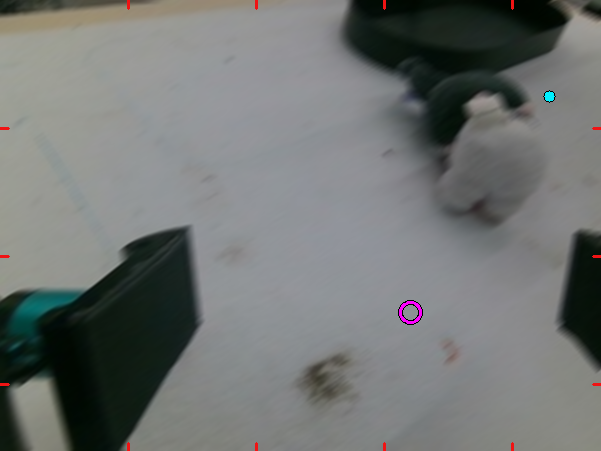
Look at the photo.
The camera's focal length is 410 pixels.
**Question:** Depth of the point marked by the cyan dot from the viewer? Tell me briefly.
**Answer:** 0.361 m from the camera.

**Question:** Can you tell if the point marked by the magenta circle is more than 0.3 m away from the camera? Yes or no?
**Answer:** no

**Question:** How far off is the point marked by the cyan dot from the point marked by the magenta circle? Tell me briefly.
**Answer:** My estimate is 0.304 m.

